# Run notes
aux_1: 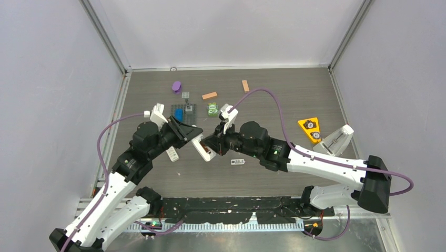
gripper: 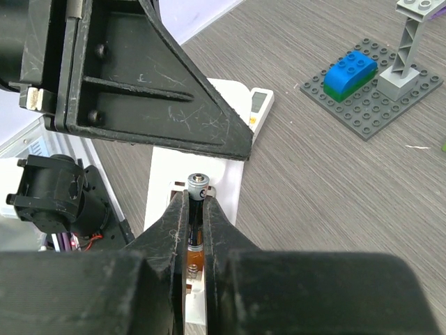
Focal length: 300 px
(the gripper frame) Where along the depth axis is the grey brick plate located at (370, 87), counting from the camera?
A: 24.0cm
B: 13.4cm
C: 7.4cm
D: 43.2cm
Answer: D: 43.2cm
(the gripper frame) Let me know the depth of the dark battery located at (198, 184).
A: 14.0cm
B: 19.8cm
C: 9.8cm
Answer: A: 14.0cm
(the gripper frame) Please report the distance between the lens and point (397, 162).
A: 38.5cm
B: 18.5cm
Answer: A: 38.5cm
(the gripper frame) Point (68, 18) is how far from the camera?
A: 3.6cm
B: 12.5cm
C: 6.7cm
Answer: B: 12.5cm
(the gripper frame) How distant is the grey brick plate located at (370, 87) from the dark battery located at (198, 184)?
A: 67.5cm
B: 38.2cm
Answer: B: 38.2cm
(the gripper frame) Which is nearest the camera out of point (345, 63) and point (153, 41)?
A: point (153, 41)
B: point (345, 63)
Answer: A: point (153, 41)
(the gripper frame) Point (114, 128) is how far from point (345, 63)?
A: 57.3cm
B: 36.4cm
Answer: B: 36.4cm
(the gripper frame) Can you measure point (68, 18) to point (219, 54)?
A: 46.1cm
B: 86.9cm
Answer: A: 46.1cm
